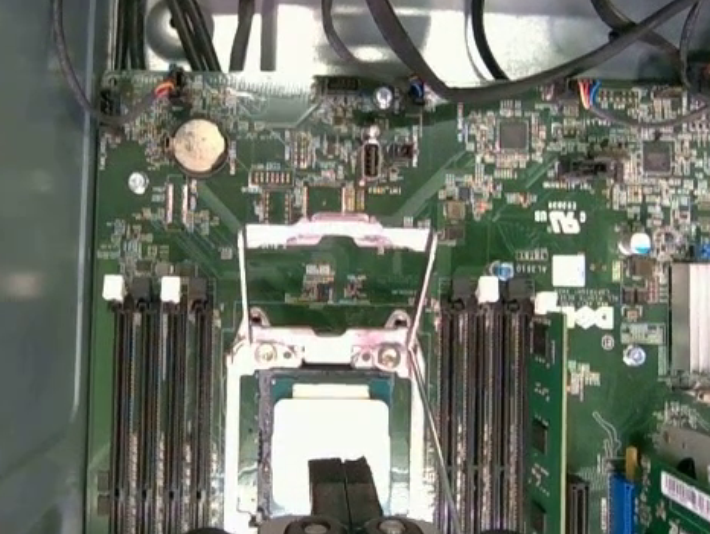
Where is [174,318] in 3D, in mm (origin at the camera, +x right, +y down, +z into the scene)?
(-68, 19, 224)

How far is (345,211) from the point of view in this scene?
0.23m

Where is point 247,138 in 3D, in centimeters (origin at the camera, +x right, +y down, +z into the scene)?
(-4.2, -5.0, 23.1)

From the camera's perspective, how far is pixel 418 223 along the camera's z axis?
0.24 metres

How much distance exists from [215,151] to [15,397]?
0.11 m

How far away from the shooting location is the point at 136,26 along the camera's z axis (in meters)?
0.24

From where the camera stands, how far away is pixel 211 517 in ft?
0.75

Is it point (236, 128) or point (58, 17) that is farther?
point (236, 128)

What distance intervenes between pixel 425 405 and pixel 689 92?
0.16 metres

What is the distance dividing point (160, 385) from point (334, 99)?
12.8 centimetres

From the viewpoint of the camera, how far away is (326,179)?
0.23 m

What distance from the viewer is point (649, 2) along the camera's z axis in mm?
262

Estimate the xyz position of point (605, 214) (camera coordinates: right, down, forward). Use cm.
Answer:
(9.9, -2.1, 24.6)

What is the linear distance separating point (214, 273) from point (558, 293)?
0.441 ft

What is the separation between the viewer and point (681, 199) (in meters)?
0.25

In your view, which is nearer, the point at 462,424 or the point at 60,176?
the point at 60,176

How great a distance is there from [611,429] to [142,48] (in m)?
0.24

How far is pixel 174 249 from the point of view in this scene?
22.8 cm

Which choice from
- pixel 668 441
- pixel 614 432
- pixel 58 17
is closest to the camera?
pixel 58 17

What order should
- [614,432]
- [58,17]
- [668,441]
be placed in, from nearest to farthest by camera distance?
1. [58,17]
2. [668,441]
3. [614,432]

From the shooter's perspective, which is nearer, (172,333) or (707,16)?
(172,333)

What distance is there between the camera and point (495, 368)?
0.777 feet

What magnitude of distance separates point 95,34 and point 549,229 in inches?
7.58
